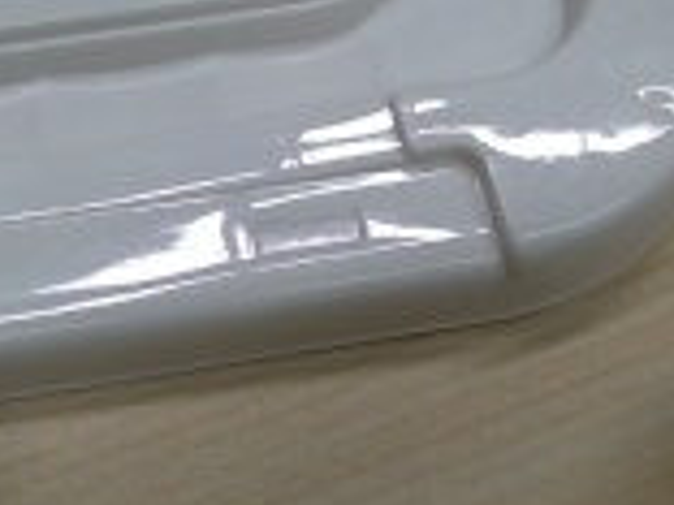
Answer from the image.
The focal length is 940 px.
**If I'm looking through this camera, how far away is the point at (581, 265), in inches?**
4.2in

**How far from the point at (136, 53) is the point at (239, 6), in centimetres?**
1.4cm

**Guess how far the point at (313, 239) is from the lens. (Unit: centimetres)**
10.1cm

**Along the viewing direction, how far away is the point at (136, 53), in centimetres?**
11.4cm

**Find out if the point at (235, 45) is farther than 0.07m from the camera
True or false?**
true

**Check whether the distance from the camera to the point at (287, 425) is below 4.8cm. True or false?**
false

